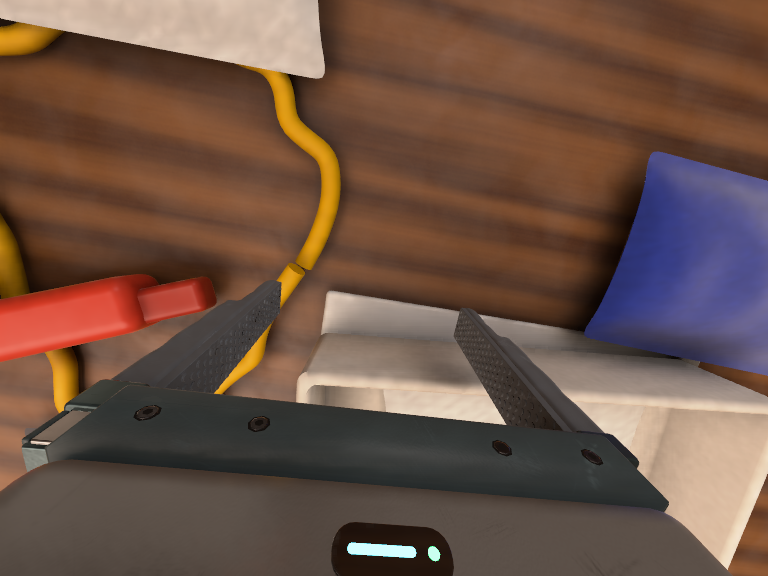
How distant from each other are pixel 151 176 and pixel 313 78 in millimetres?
159

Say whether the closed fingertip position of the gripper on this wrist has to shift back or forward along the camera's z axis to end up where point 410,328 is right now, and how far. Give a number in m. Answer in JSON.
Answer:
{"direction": "forward", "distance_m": 0.060}

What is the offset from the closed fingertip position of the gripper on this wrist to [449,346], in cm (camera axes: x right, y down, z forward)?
(6.8, 3.6, 4.8)

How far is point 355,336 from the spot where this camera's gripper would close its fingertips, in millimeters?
59

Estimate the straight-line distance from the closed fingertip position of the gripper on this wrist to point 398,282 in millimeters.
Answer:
67

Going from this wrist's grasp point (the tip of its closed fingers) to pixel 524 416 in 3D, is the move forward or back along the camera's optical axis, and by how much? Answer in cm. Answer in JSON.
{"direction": "back", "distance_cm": 8.9}

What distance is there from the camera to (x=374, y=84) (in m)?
0.233

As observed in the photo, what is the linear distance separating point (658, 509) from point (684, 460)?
0.319 metres

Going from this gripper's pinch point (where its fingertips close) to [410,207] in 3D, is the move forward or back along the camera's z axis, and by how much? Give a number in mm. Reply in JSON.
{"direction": "forward", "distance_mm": 46}

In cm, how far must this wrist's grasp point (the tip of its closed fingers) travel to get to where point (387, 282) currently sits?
6.4

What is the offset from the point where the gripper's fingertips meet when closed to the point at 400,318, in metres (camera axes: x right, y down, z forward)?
(0.025, 0.012, 0.058)

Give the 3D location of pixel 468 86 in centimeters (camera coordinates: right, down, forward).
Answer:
(7.0, -16.7, 23.6)

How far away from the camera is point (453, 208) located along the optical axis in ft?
0.836

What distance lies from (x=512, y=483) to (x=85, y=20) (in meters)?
0.356

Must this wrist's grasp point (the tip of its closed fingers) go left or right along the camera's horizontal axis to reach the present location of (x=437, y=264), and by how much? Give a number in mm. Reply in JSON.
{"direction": "right", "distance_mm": 59}

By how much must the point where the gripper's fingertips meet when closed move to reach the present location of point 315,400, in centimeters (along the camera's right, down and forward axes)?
(-4.2, 6.8, 0.6)

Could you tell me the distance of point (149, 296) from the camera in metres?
0.222

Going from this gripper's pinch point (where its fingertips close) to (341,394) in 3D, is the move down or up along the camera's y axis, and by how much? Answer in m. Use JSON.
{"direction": "down", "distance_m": 0.085}

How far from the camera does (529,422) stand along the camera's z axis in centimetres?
11.5

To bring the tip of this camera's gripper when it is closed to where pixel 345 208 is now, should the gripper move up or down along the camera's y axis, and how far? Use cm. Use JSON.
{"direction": "up", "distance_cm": 8.6}
